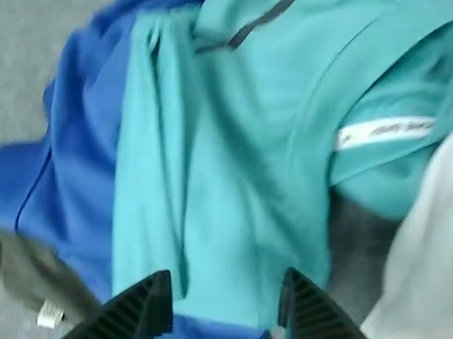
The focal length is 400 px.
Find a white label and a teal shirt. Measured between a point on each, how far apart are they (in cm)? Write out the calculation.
White label: pixel (398, 128), depth ≈ 18.1 cm
Teal shirt: pixel (230, 157), depth ≈ 16.8 cm
Difference in the image plane ≈ 7.8 cm
Depth difference = 18.1 - 16.8 = 1.3 cm
Total distance = √(difference in the image plane² + depth difference²) = √(7.8² + 1.3²) = 7.9 cm
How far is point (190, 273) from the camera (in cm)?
17.0
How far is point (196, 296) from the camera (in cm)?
17.4
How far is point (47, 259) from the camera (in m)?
0.21
